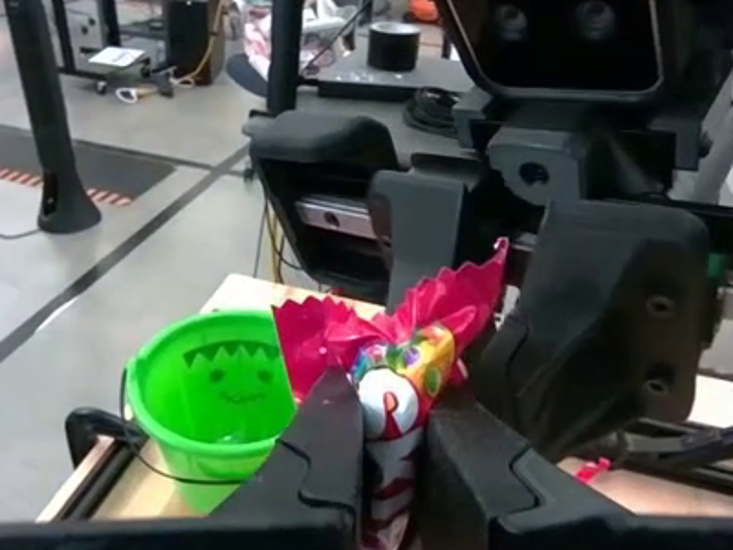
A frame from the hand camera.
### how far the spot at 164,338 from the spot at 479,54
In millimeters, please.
421 millimeters

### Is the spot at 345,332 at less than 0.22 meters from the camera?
Yes

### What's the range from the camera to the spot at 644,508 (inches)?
22.3 inches

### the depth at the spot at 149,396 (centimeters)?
47.3 centimeters

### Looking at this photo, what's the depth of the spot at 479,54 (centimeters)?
14.4 centimeters

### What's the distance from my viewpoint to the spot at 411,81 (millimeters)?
1067 millimeters

